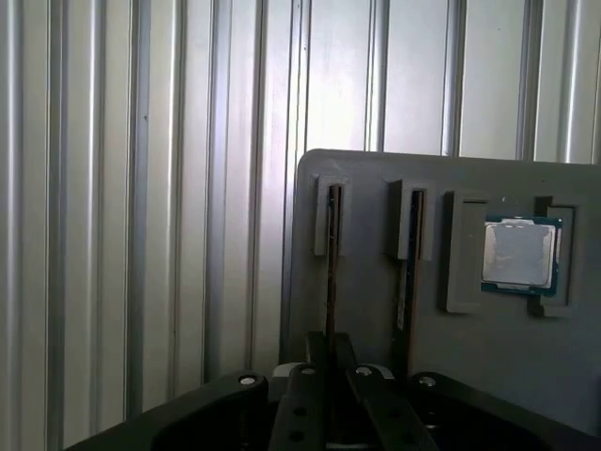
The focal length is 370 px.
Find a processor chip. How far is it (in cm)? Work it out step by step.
Position in the image: (520, 265)
Opposite edges: (518, 292), (523, 217)
Span in the image = √((523 − 518)² + (292 − 217)²) = 75 px
Physical span ≈ 3.6 cm
Distance from the camera = focal length × physical span ÷ span in the image = 370 × 3.6 ÷ 75 = 17.8 cm
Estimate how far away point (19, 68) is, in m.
0.181
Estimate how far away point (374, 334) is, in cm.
18.3
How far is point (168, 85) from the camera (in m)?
0.183
